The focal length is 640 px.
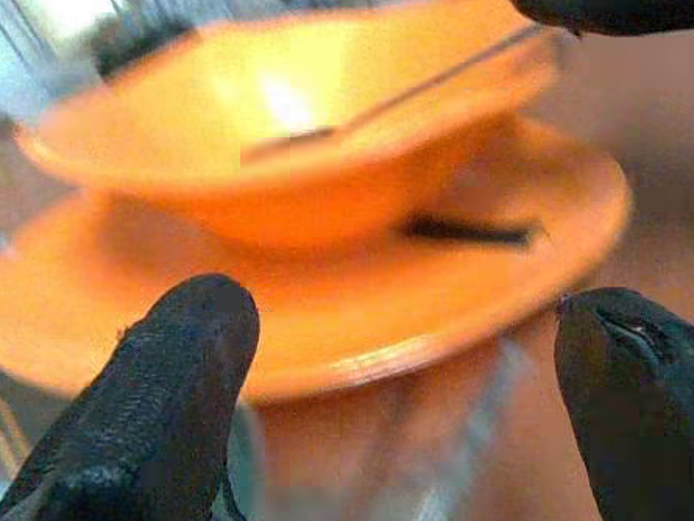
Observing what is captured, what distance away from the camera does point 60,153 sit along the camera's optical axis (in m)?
0.203

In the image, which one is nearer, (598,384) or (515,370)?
(598,384)

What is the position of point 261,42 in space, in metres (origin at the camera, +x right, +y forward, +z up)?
(-0.042, 0.310, 0.107)

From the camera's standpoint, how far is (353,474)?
0.163 metres

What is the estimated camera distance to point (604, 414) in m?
0.085

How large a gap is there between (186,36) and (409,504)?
12.33 inches

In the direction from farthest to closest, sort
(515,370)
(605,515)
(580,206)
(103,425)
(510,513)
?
1. (580,206)
2. (515,370)
3. (510,513)
4. (605,515)
5. (103,425)

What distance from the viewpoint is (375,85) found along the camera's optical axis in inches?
11.75

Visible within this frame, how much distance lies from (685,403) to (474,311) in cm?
11.4

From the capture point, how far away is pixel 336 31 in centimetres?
30.8

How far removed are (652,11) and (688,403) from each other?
0.133 m

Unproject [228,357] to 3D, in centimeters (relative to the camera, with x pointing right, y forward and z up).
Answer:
(-1.7, 8.8, -1.4)

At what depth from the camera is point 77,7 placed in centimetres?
45.8

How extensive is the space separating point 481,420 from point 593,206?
0.283 ft

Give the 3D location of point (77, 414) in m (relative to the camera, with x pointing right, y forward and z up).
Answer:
(-0.029, 0.067, -0.016)

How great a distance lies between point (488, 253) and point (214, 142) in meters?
0.139

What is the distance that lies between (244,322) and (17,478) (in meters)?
0.040

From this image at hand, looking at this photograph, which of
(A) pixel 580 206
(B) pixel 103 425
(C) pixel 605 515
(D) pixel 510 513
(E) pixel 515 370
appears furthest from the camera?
(A) pixel 580 206

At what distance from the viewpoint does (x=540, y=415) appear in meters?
0.170

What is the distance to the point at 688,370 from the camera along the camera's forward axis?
0.071 m

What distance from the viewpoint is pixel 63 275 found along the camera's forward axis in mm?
229

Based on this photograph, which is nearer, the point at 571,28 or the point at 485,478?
the point at 485,478

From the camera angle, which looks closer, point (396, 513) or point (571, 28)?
point (396, 513)
